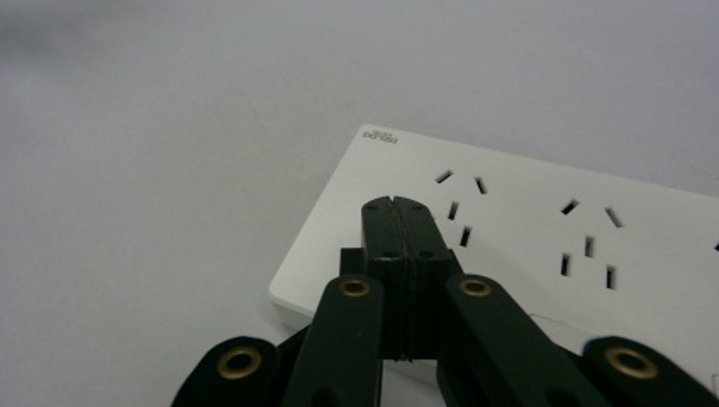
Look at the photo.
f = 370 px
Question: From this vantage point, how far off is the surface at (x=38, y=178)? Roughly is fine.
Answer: The surface at (x=38, y=178) sits about 19 centimeters away.

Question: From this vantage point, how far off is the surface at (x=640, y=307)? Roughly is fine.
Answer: The surface at (x=640, y=307) sits about 10 centimeters away.

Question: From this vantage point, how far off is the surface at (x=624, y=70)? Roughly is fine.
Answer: The surface at (x=624, y=70) sits about 20 centimeters away.

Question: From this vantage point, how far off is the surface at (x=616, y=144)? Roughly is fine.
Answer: The surface at (x=616, y=144) sits about 17 centimeters away.

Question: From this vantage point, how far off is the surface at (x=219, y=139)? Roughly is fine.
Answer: The surface at (x=219, y=139) sits about 20 centimeters away.

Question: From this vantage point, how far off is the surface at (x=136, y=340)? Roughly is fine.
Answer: The surface at (x=136, y=340) sits about 14 centimeters away.

